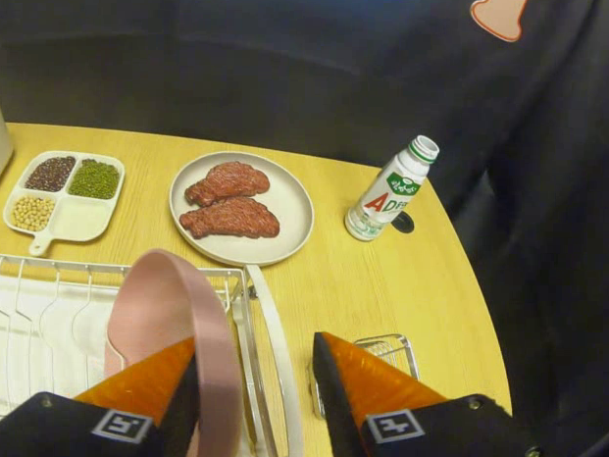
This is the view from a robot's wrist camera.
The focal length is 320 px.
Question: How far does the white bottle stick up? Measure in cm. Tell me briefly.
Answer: It stands 19.3cm high.

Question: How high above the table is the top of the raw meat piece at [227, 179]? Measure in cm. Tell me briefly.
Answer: Its top is 2.8cm up.

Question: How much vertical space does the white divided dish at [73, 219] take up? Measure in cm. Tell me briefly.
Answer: It's 2.2cm tall.

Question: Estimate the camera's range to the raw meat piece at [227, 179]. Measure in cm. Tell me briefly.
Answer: Approximately 47.5cm.

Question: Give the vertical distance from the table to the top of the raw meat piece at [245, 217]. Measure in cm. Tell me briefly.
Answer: It reaches 2.5cm.

